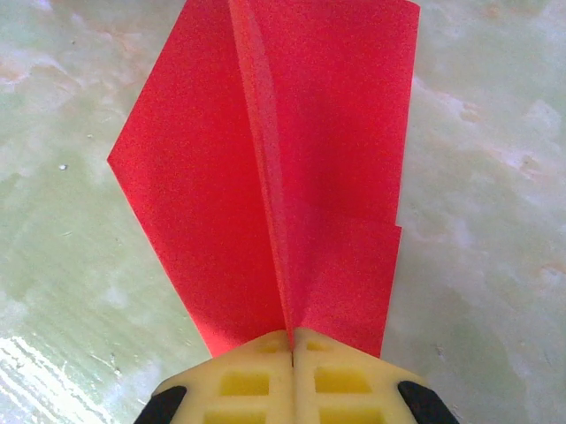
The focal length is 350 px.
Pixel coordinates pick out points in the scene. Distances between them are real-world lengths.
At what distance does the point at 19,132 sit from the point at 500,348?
6.89 inches

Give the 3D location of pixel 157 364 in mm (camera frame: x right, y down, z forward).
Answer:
(-37, 44, 98)

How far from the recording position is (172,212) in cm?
11.1

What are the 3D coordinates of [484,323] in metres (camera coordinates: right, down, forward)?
(0.063, 0.035, 0.108)

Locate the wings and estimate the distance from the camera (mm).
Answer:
(266, 169), 117 mm

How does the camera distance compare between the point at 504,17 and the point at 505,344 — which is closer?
the point at 505,344

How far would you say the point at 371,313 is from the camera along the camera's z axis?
0.347ft

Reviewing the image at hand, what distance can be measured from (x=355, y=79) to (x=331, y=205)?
5.3 cm

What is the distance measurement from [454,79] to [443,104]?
0.014m

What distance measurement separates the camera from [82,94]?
4.96 inches

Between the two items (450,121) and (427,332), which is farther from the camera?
(450,121)

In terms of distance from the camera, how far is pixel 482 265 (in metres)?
0.115

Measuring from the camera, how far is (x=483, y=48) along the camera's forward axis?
14.8 cm

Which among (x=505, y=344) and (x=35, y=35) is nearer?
(x=505, y=344)

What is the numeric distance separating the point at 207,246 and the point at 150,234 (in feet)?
0.062

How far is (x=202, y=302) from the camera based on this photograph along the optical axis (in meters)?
0.103

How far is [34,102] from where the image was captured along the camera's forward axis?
0.405ft

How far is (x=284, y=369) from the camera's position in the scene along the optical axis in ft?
0.228
